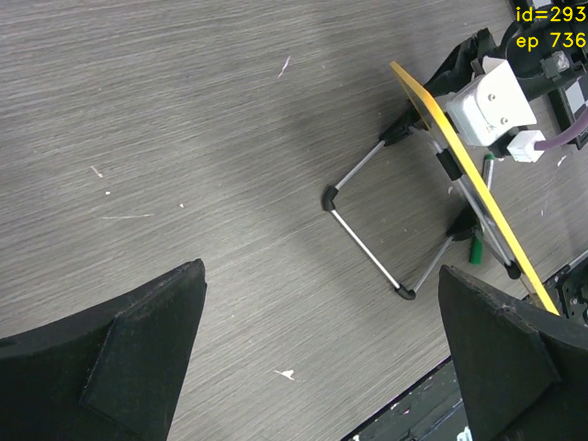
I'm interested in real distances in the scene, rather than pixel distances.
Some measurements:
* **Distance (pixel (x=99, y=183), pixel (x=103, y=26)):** 12.0 centimeters
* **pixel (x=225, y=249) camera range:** 35.9 centimeters
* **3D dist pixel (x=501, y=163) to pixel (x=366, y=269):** 24.8 centimeters
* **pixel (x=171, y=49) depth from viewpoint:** 33.5 centimeters
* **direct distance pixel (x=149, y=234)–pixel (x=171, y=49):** 15.4 centimeters
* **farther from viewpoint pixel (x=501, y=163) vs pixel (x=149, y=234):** pixel (x=501, y=163)
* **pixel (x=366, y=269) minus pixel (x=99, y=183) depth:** 10.2 centimeters
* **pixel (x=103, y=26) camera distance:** 31.5 centimeters
